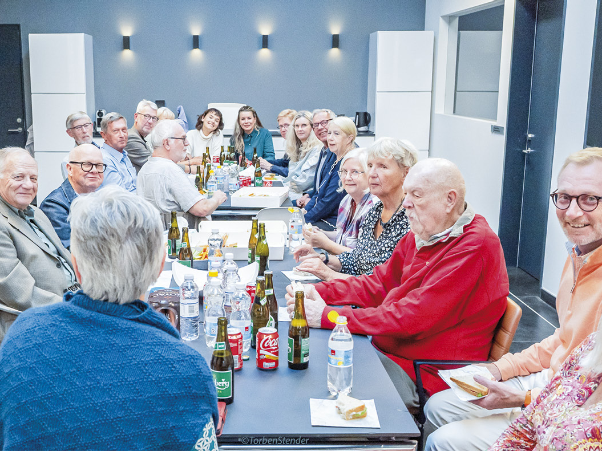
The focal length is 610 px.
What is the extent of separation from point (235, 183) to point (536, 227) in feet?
9.11

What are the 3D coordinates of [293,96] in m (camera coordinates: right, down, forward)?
(-0.11, -1.95, 9.22)

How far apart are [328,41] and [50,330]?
848 centimetres

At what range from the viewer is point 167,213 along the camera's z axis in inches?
171

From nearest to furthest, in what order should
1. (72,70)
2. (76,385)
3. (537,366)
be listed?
(76,385), (537,366), (72,70)

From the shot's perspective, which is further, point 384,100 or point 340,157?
point 384,100

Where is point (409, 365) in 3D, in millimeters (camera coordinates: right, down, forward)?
(435, 562, 2455)

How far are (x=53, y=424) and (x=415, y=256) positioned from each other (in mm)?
1721

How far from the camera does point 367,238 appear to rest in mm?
3257

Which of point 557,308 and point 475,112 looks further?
point 475,112

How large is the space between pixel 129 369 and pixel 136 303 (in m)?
0.18

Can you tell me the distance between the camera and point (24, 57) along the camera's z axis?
338 inches

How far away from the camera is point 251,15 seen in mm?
8973

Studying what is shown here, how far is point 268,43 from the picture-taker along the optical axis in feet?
29.8

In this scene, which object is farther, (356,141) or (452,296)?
(356,141)

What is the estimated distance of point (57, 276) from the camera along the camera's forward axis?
9.13 ft

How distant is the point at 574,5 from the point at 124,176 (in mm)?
3622

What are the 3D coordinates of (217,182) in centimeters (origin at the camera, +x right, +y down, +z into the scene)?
(-76, -39, 551)

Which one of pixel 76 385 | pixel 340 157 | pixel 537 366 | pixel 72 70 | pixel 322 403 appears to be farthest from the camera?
pixel 72 70

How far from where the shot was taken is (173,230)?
341 cm

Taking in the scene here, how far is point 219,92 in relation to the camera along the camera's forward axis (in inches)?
361

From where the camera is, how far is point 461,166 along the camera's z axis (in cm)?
730

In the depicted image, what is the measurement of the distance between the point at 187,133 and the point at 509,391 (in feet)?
20.7
